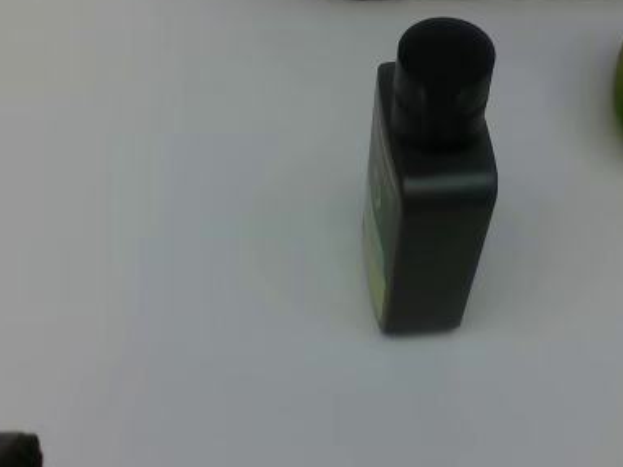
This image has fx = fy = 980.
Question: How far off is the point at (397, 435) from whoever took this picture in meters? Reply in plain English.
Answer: That's 0.388 m.

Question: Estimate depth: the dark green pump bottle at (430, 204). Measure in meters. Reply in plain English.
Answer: About 0.337 m.

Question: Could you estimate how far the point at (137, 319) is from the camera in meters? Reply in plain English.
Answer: About 0.416 m.

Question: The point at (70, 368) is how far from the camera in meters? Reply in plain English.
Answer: Around 0.402 m.

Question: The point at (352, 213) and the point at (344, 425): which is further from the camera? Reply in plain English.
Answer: I think the point at (352, 213).

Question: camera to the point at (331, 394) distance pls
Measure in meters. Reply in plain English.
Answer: It's about 0.397 m away.

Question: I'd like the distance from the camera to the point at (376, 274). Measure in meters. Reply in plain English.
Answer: Roughly 0.400 m.

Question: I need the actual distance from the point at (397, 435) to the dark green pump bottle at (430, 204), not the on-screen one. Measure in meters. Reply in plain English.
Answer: I'd say 0.102 m.

